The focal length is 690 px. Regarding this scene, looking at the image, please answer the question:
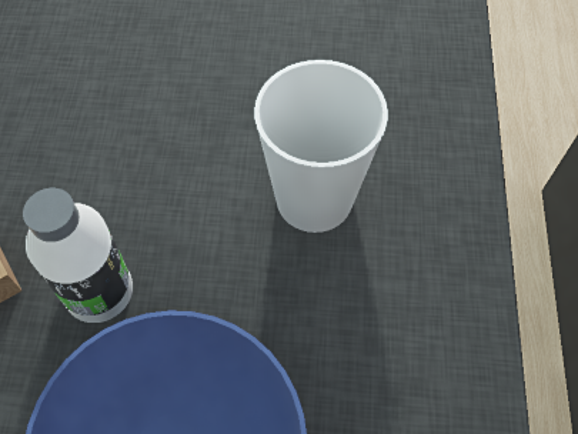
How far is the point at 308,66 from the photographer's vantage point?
46.7 centimetres

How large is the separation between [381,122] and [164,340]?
0.202 m

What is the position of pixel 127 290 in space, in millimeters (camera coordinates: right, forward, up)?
(-117, 495, -53)

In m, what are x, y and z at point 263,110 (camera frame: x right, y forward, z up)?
(-0.017, 0.460, 0.072)

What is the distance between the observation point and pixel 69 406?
0.430 m

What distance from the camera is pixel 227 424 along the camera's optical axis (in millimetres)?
458

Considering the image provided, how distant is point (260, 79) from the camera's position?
60.5 cm

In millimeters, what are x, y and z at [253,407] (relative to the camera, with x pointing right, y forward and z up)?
(-24, 451, -125)

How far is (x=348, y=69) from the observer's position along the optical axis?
0.464 meters

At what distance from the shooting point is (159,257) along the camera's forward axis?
1.712ft

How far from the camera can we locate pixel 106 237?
43.4 centimetres

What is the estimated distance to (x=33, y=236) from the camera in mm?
413

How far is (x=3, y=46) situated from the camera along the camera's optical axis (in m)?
0.623
